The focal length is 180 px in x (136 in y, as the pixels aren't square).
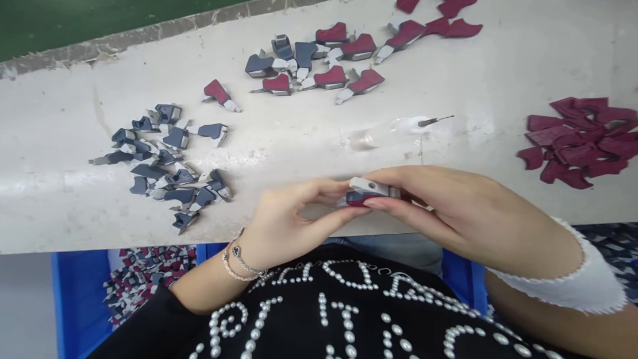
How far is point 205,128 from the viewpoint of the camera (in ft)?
0.700

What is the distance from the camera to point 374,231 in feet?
0.915

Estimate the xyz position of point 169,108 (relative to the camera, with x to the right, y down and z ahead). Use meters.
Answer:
(-0.206, -0.130, 0.204)

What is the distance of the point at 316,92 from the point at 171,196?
27.4cm

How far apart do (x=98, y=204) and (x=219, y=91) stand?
32.4 centimetres

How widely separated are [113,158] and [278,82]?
10.52 inches

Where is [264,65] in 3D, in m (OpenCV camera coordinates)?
(-0.066, -0.187, 0.199)

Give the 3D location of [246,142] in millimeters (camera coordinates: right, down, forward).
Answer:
(-103, -69, 237)

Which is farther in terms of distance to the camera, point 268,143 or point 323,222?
point 268,143

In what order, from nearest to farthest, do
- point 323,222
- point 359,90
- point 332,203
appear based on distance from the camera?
point 323,222 < point 332,203 < point 359,90

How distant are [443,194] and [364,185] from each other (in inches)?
1.86

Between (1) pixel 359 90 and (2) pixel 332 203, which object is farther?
(1) pixel 359 90

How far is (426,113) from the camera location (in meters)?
0.249

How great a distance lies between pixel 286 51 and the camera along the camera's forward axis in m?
0.201

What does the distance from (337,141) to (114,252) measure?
812mm

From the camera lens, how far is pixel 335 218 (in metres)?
0.167

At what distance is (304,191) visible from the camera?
14.9 centimetres

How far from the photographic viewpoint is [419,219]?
14.8 centimetres

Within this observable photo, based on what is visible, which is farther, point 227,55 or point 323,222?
point 227,55

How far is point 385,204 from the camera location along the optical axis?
0.148 meters

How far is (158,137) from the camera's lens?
212mm

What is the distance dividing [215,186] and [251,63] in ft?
0.709

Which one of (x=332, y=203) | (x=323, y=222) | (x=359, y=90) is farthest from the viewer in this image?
(x=359, y=90)
